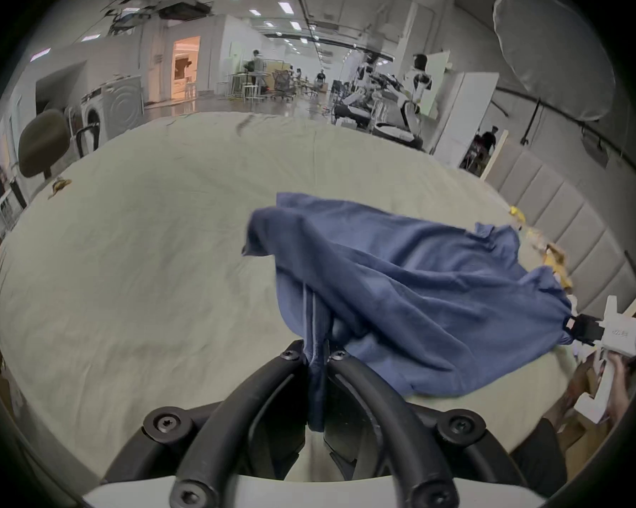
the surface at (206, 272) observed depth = 19 cm
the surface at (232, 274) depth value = 19 cm
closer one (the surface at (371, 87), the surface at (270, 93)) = The surface at (371, 87)
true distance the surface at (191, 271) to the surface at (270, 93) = 645 cm
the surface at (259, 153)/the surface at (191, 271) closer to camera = The surface at (191, 271)
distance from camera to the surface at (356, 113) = 308 cm
